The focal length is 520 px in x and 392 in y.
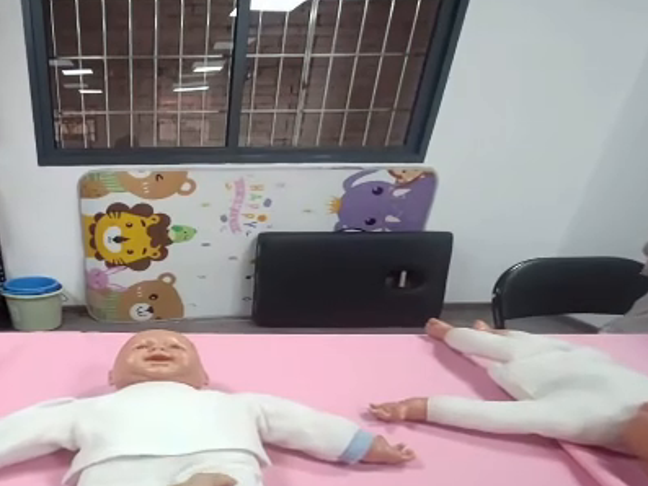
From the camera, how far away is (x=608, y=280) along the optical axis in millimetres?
1480

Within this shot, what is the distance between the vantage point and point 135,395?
478mm

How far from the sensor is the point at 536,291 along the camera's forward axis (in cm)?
150.4

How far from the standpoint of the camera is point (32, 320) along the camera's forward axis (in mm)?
2019

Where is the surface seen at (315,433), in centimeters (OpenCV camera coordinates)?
(-0.3, 25.3, 52.1)

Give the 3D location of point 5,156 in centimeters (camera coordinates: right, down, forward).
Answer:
(-129.8, -51.7, 200.9)

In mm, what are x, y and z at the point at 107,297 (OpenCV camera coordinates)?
(-932, 301, 2174)

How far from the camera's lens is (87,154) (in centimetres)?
210.3

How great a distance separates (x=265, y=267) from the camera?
2.511m

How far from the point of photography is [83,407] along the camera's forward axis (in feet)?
1.500

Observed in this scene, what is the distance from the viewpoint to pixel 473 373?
32.25 inches

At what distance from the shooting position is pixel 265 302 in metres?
2.586
